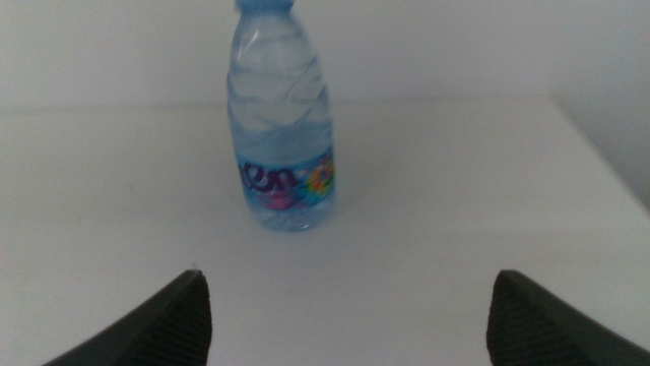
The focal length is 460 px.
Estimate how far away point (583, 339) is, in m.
0.082
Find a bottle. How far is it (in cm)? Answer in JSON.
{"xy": [278, 103], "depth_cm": 25.6}
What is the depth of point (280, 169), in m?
0.281
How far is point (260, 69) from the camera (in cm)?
24.9
